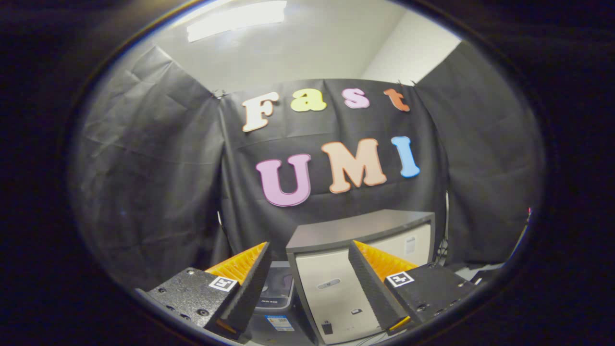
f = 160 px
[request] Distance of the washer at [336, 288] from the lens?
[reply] Depth: 9.8 inches.
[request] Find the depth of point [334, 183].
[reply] Point [334, 183] sits about 31.9 inches away.
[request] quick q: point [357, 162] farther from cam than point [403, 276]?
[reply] Yes
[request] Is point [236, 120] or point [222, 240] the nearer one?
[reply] Pretty sure it's point [222, 240].
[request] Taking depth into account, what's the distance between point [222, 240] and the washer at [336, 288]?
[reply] Roughly 29.6 inches.
